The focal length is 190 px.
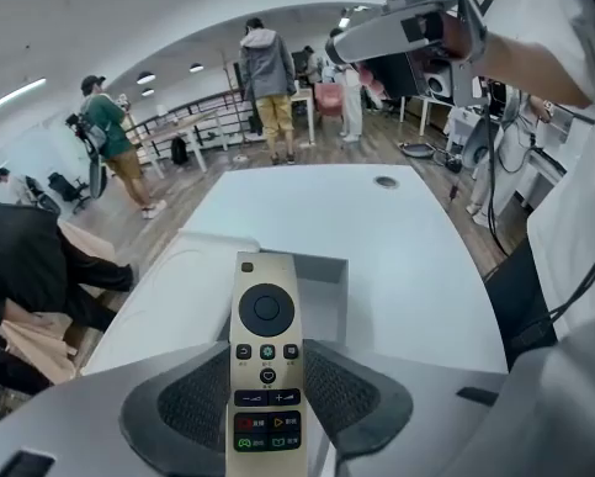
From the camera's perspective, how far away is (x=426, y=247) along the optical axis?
1.021ft

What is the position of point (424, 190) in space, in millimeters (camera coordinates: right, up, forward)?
(321, 122, 434)

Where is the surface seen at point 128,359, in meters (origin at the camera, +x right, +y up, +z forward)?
(-0.176, -0.130, 0.126)

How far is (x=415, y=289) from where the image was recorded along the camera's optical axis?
0.258 meters

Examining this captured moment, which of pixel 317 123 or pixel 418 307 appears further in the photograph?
pixel 317 123

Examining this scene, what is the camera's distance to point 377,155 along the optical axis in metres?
2.435

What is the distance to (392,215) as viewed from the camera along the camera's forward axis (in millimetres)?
377

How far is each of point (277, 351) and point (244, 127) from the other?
401.7cm

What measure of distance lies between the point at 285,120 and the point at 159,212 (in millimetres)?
1902

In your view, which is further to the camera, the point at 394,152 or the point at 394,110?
the point at 394,110

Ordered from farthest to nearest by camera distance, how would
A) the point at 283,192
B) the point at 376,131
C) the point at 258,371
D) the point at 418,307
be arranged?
the point at 376,131 > the point at 283,192 > the point at 418,307 > the point at 258,371

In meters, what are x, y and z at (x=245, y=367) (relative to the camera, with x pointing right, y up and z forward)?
(-0.027, -0.072, 0.087)

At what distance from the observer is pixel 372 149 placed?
2.593 m

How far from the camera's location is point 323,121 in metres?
3.900

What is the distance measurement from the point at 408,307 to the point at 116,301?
6.135ft

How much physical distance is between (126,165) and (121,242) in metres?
0.892

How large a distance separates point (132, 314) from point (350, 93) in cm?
328.9

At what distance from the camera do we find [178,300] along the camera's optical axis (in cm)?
18.1

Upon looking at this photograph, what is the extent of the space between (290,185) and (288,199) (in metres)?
0.063

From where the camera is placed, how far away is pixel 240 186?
1.708ft

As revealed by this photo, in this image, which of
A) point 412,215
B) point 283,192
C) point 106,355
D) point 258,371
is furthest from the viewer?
point 283,192

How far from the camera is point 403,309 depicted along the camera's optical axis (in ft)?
0.781

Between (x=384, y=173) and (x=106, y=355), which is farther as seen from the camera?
(x=384, y=173)
